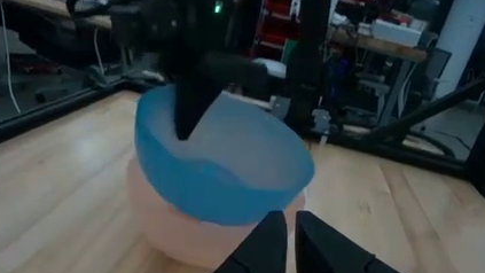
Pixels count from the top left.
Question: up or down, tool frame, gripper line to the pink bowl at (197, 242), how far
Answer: 11.6 cm down

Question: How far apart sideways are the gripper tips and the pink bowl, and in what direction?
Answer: 6.5 cm left

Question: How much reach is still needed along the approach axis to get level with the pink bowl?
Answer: around 18.4 cm

